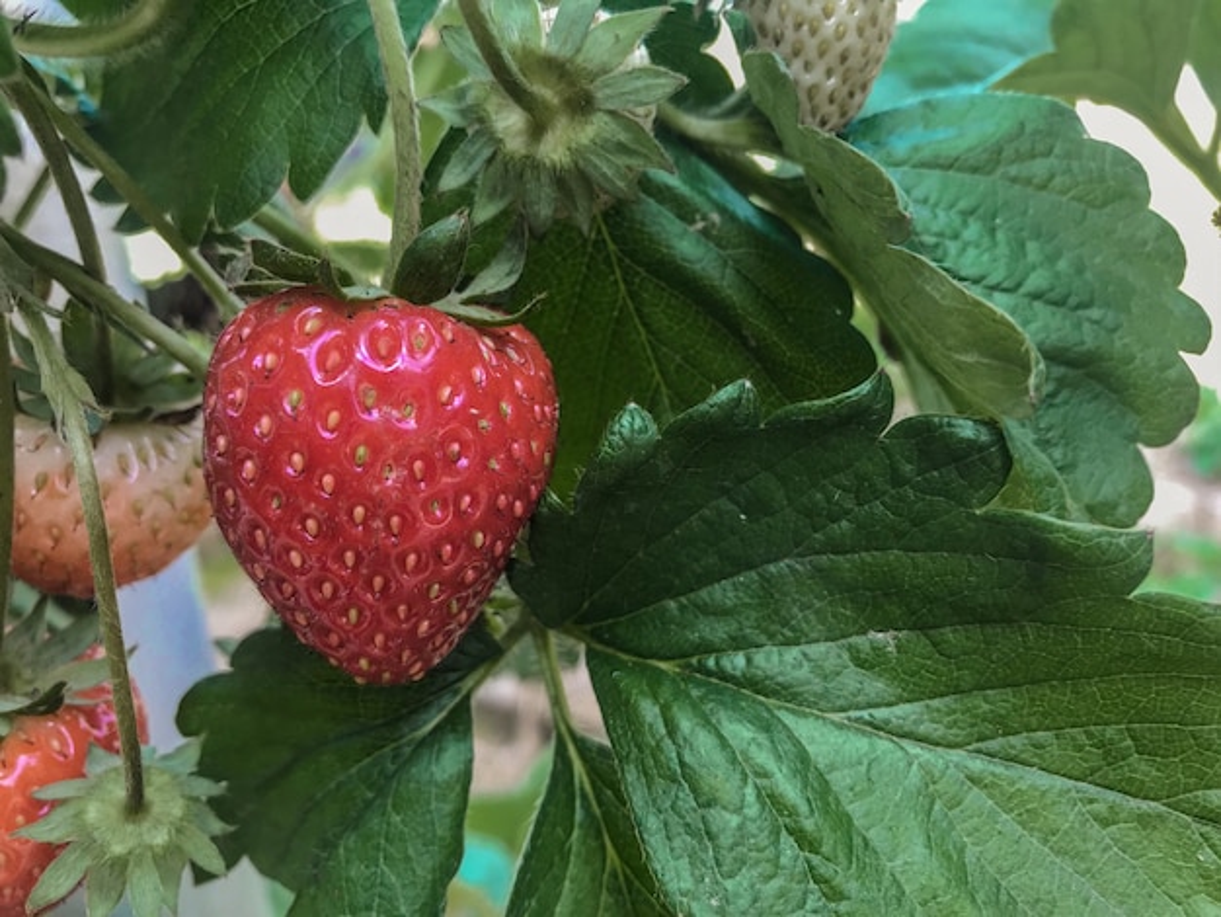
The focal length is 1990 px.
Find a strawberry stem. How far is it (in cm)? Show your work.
Location: (100, 551)
Edges: (26, 297), (143, 804)
Span in the image = √((143 - 26)² + (804 - 297)²) = 520 px
Actual span ≈ 4.9 cm
Distance from the camera = focal length × actual span / span in the image = 1990 × 4.9 / 520 = 18.8 cm
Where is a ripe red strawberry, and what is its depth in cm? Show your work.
Location: (373, 469)
Edges: (346, 305), (412, 679)
Span in the image = √((412 - 346)² + (679 - 305)²) = 380 px
Actual span ≈ 3.6 cm
Distance from the camera = focal length × actual span / span in the image = 1990 × 3.6 / 380 = 18.9 cm
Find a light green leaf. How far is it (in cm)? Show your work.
Location: (1058, 283)
Edges: (964, 96), (1147, 506)
Span in the image = √((1147 - 964)² + (506 - 96)²) = 449 px
Actual span ≈ 5.1 cm
Distance from the camera = focal length × actual span / span in the image = 1990 × 5.1 / 449 = 22.6 cm
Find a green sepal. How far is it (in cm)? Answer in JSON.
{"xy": [636, 86], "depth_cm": 19.2}
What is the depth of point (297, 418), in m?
0.185
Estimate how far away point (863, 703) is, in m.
0.193
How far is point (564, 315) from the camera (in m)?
0.234
